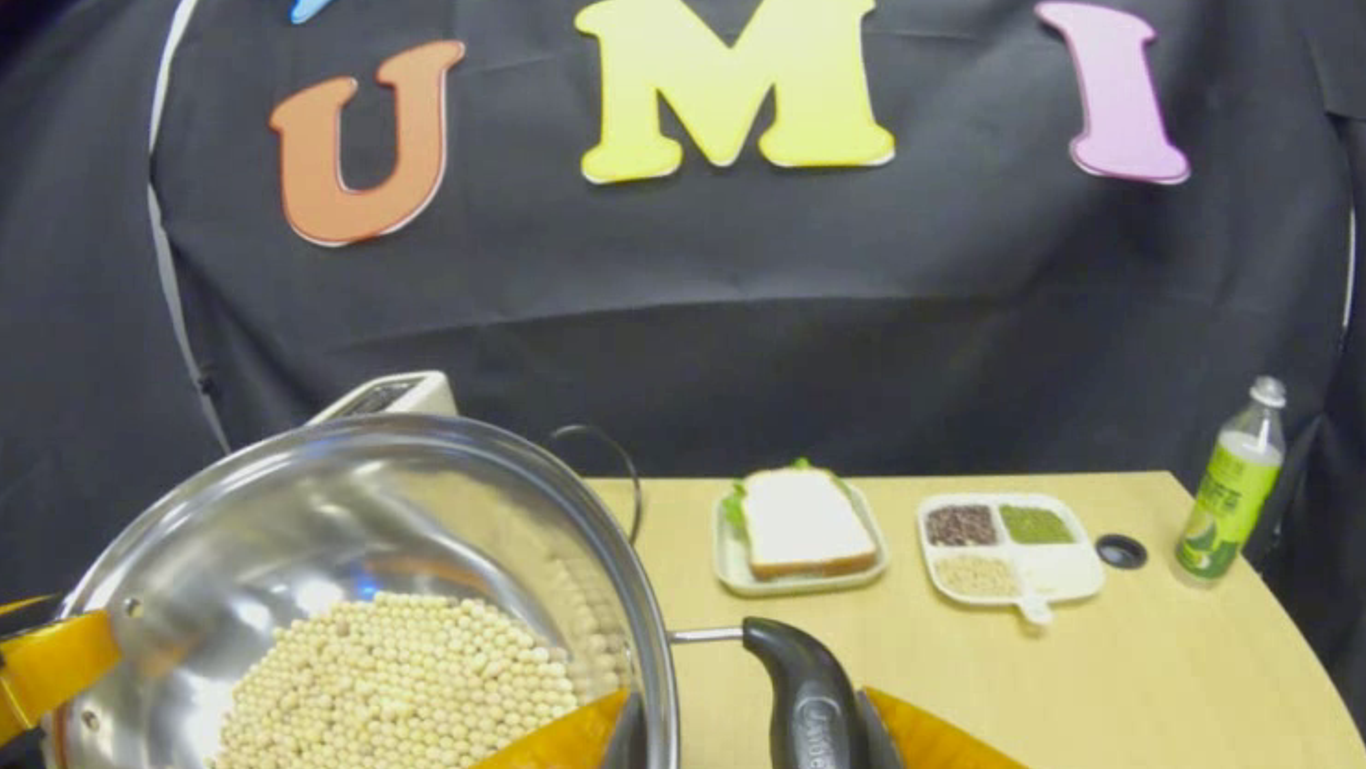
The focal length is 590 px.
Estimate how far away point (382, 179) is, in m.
0.552
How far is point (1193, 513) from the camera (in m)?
0.417
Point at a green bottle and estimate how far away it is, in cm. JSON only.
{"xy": [1245, 461], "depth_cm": 34.7}
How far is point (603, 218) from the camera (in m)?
0.622
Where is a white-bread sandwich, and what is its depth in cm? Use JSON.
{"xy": [795, 517], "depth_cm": 52.1}
